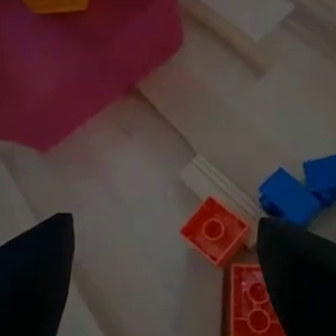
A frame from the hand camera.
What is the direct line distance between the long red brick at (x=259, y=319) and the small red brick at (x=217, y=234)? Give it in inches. They're about 2 in apart.
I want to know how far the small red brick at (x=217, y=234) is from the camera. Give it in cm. Close to 25 cm.
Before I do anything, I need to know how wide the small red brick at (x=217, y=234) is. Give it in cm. Just about 3 cm.
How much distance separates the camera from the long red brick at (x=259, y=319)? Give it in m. That's 0.24 m.
